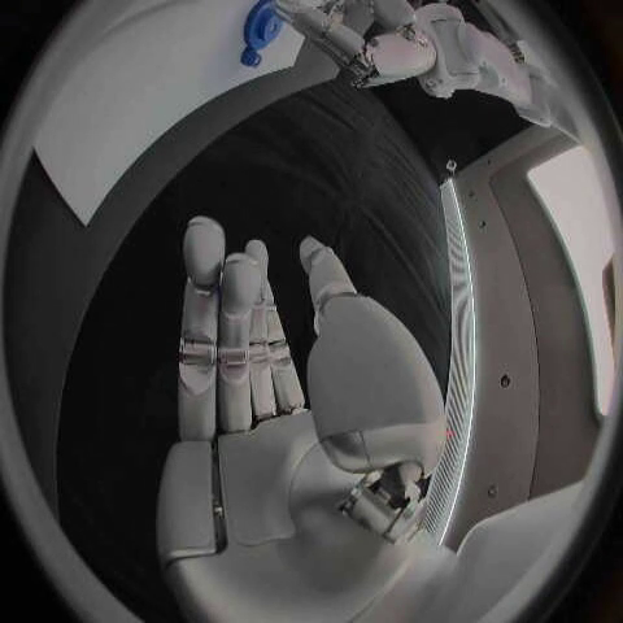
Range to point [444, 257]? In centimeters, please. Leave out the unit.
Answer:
159.3
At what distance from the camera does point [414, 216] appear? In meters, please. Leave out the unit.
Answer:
1.304
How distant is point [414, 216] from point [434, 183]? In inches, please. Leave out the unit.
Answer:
61.5
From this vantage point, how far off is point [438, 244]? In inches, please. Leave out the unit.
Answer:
60.4
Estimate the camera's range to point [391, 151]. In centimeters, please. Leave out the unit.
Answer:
133.8
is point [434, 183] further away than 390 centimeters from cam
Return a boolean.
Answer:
false
